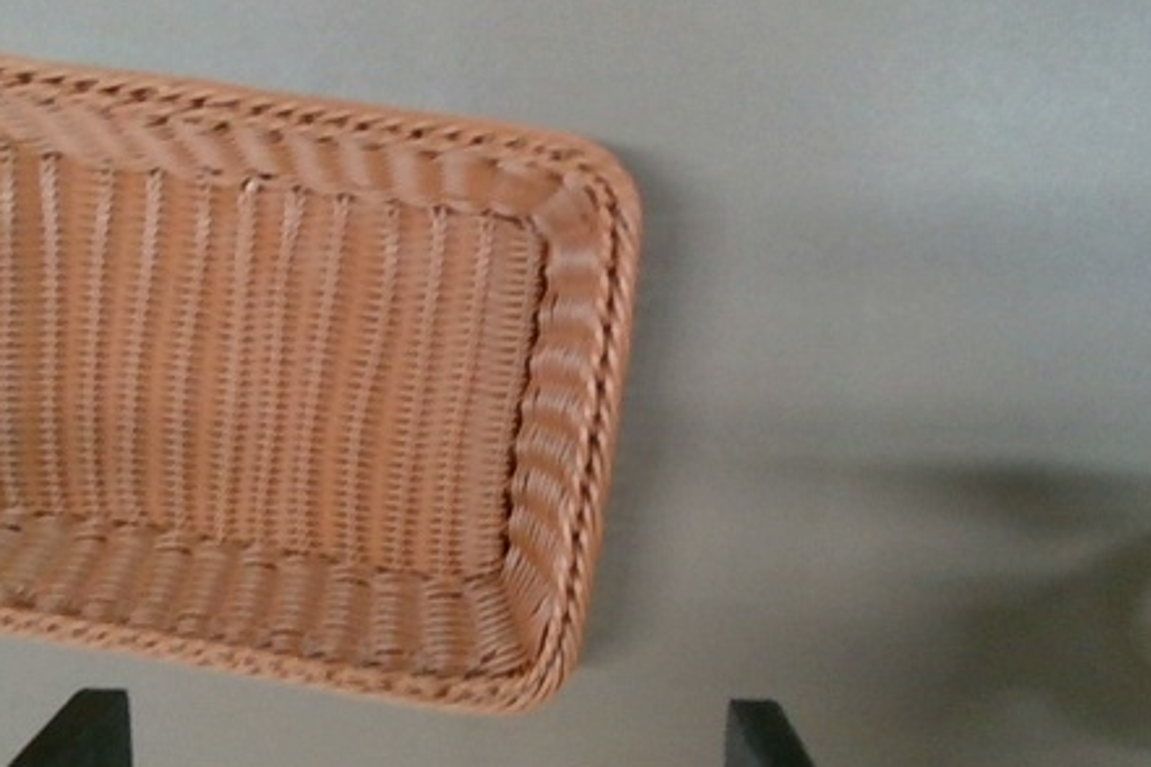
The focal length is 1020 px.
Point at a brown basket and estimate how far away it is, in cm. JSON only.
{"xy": [215, 374], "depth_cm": 47.3}
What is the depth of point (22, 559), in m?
0.468
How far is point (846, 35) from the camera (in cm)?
43.4
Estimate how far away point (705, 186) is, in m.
0.449
